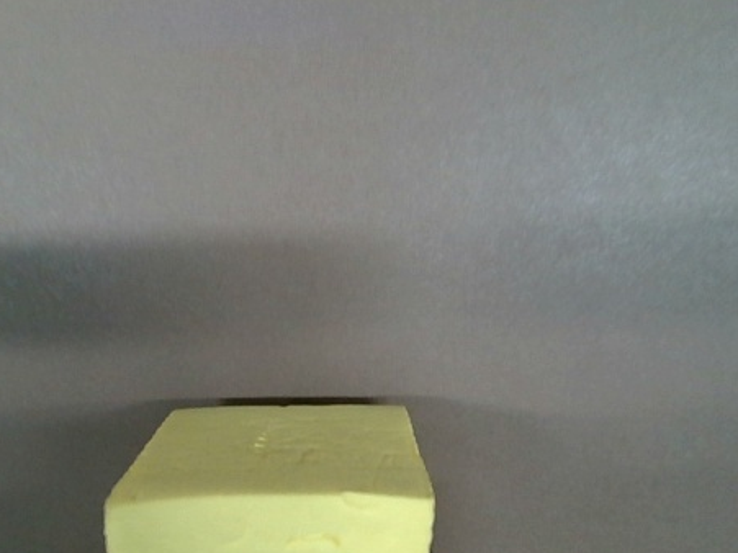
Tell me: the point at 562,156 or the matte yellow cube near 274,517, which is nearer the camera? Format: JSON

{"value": "matte yellow cube near 274,517"}

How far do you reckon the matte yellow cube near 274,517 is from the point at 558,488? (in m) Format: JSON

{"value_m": 0.107}

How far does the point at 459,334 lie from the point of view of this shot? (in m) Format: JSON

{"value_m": 0.182}

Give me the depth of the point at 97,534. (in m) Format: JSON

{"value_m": 0.185}

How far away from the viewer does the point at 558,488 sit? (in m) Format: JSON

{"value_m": 0.186}

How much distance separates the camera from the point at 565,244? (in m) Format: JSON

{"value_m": 0.181}

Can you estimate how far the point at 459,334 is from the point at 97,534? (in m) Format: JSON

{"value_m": 0.126}

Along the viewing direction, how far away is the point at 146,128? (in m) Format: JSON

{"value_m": 0.177}

